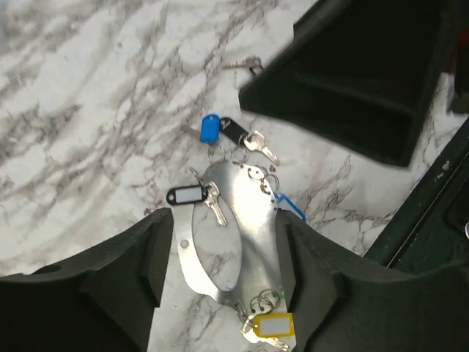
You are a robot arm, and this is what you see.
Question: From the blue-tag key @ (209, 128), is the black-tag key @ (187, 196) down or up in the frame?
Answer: down

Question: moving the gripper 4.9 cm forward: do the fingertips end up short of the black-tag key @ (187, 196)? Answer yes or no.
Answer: yes

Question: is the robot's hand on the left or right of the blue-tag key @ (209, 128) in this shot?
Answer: right

